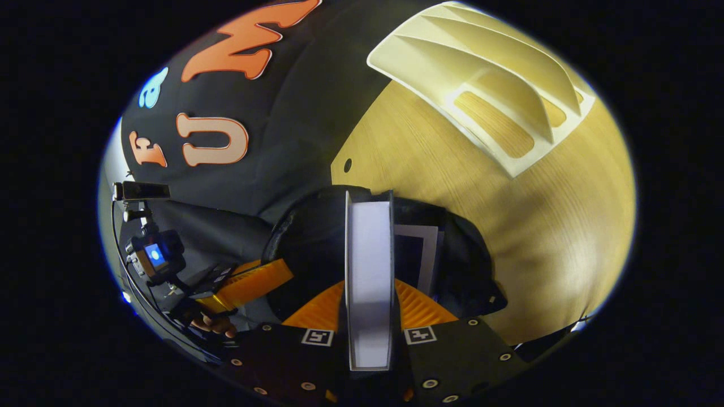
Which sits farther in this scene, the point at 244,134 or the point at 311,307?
the point at 244,134

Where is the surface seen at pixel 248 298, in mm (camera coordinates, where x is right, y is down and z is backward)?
(-106, 92, -122)

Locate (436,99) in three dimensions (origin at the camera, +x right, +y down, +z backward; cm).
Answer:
(12.8, -22.4, -25.4)

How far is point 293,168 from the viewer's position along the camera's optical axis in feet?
2.490

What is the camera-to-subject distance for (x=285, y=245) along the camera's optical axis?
14.4 centimetres

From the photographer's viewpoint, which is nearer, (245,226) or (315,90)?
(315,90)

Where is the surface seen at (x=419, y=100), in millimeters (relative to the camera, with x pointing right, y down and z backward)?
(125, -282, -334)

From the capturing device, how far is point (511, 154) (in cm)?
17.1

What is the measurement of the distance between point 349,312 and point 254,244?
32.58 inches

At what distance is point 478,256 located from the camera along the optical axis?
194 millimetres

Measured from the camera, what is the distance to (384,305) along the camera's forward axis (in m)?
0.108

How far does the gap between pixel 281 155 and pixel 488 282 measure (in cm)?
77.3

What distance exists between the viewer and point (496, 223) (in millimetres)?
191

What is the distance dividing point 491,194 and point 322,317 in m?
0.244

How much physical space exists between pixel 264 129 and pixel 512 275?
2.473 ft

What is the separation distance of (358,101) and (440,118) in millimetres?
348

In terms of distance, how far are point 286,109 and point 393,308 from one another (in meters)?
0.622

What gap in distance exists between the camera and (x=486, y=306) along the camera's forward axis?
0.167 metres

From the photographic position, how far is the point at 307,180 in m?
0.880

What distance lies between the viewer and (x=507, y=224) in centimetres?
17.8

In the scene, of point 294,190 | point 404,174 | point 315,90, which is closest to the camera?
point 404,174

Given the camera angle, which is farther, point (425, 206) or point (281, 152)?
point (281, 152)

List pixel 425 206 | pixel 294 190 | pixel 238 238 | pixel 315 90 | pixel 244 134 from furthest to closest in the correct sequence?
pixel 294 190 > pixel 238 238 > pixel 244 134 > pixel 315 90 > pixel 425 206
